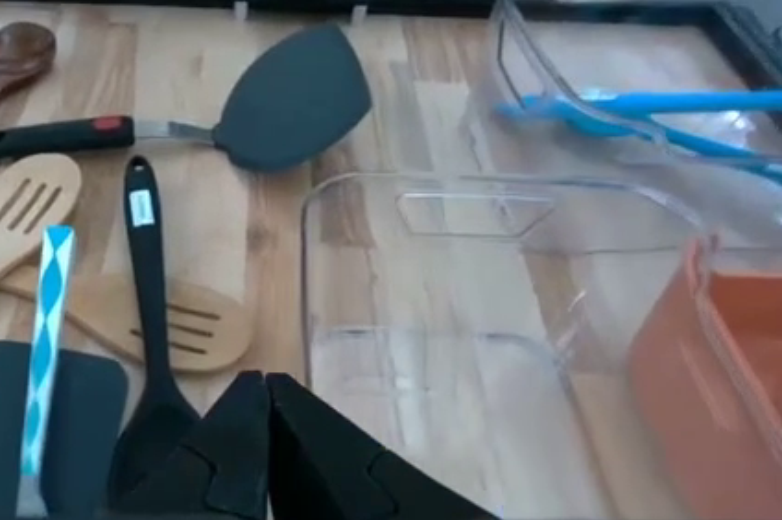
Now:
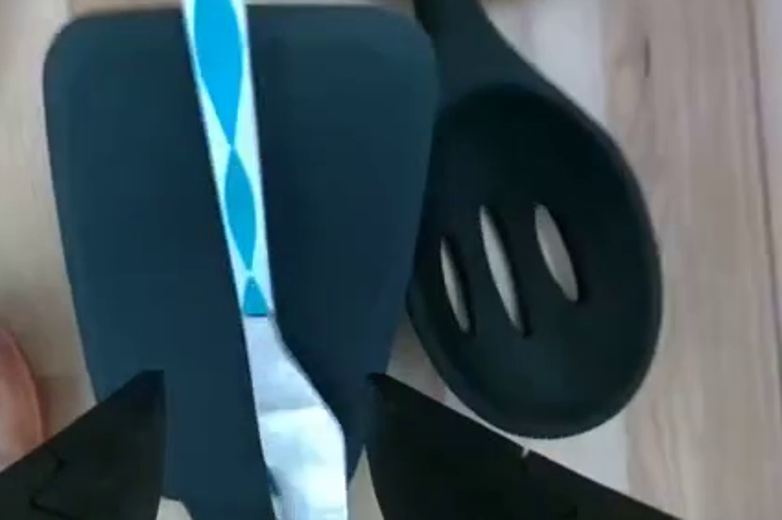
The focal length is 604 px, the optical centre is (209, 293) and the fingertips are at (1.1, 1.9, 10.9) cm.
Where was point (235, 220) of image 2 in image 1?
[28, 425]
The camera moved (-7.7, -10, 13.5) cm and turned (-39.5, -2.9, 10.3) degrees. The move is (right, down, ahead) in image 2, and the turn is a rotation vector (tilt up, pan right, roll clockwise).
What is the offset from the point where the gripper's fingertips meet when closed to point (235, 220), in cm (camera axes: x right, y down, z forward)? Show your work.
In image 1: (28, 425)
Lens distortion: small
Without the rotation = (28, 425) rotated by (39.5, 2.9, -10.3) degrees = (37, 19)
Parallax in y = 19 − 220 = -201 px
Pixels from centre = 19 − 293 = -274 px
Depth = (focal length × move down − pixels from centre × move ahead) ÷ parallax = (604 × (-10) − (-274) × 13.5) ÷ (-201) = (-6040 − (-3699)) ÷ (-201) = -2341 ÷ (-201) = 11.6 cm
Right of the camera = (x − centre x) × depth ÷ focal length = (235 − 209) × 11.6 ÷ 604 = 0.5 cm
Down from the camera = (y − centre y) × depth ÷ focal length = (220 − 293) × 11.6 ÷ 604 = -1.4 cm
From the fingertips = (right, down, depth) − fingertips = (0.5, -1.4, 11.6) − (1.1, 1.9, 10.9) = (-0.6, -3.3, 0.7) cm
Between the fingers? no
